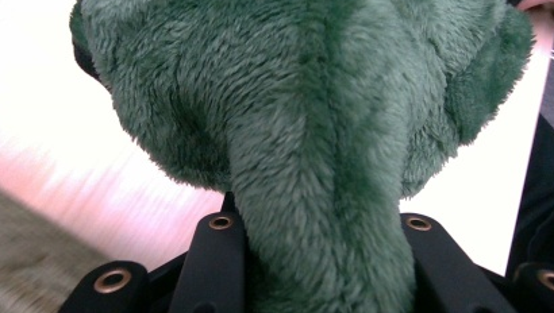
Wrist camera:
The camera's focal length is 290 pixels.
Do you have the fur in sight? yes
